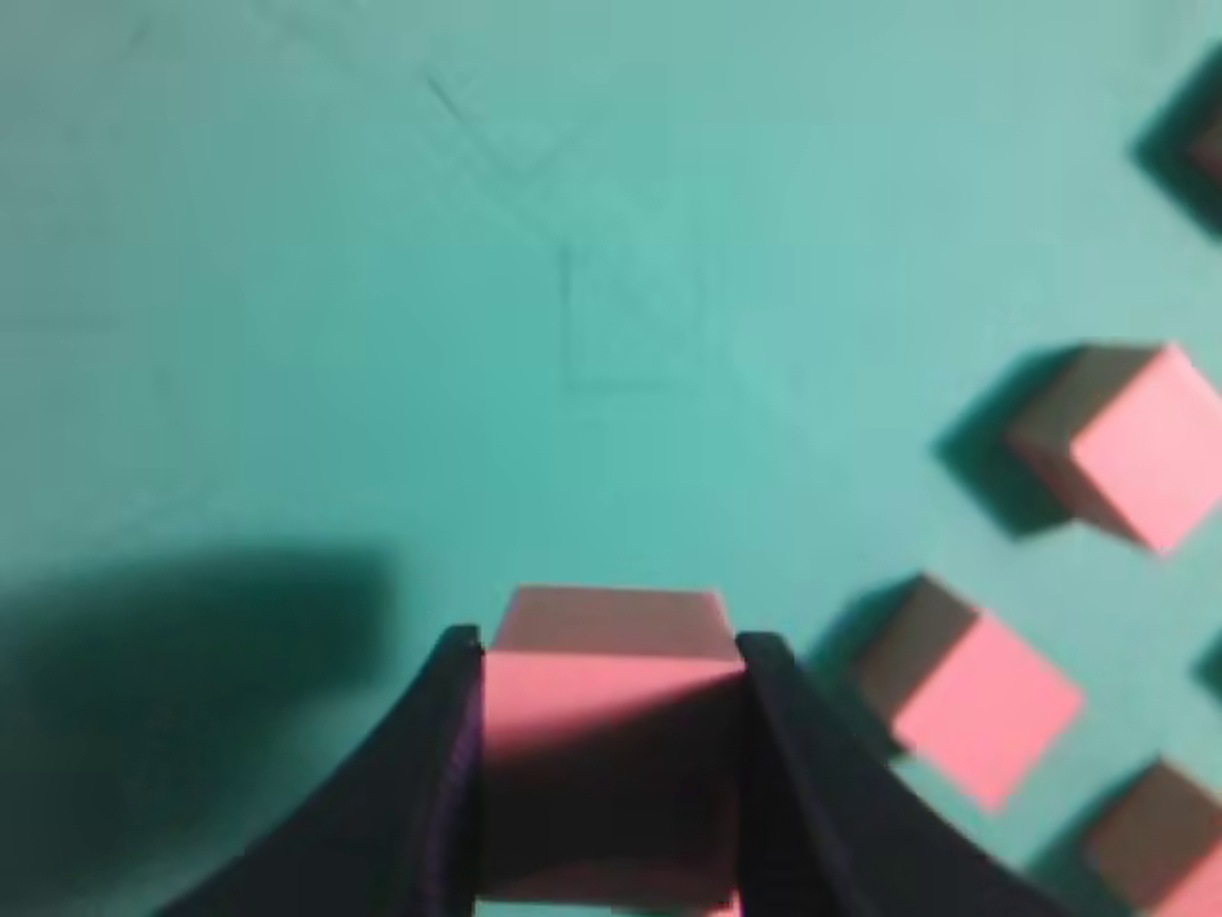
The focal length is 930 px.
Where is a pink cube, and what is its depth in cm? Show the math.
Location: (965, 696)
Opposite edges: (915, 752), (1011, 630)
Apparent span = √((1011 - 915)² + (752 - 630)²) = 155 px
True span ≈ 3.1 cm
Depth = focal length · true span / apparent span = 930 · 3.1 / 155 = 18.6 cm
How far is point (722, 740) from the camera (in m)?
0.104
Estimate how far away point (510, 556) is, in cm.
20.8
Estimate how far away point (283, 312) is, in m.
0.198
